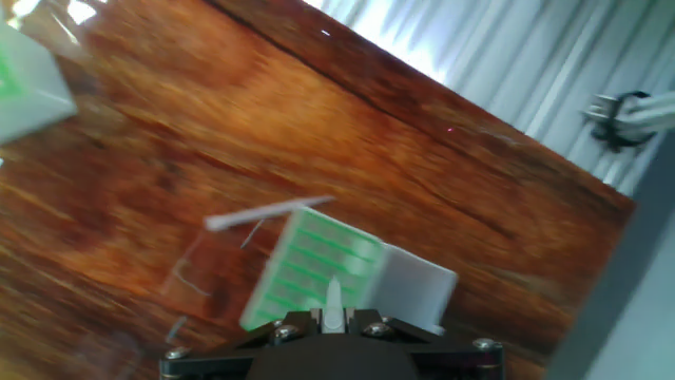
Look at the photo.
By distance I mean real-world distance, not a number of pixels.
<question>Distance of point (533, 164) relative to point (413, 17)?</question>
<answer>Estimated: 0.233 meters.</answer>
<question>I'd like to know how much farther point (533, 164) is than point (294, 269) from where the camera is.</question>
<answer>Point (533, 164) is farther by 0.158 meters.</answer>
<question>Distance, point (135, 92) to point (169, 269)?</question>
<answer>It comes to 0.209 meters.</answer>
<question>Work out how far point (413, 17) is from the camera's viewpoint.</question>
<answer>I'd estimate 0.586 meters.</answer>
<question>What is the direct line distance between point (294, 269) and point (392, 272)?</question>
<answer>Roughly 0.102 meters in a straight line.</answer>
<question>Point (638, 52) and point (392, 272): which is further from the camera?</question>
<answer>It would be point (638, 52).</answer>
<question>Guess how far point (135, 92) is from the lens.</question>
<answer>About 0.555 meters from the camera.</answer>
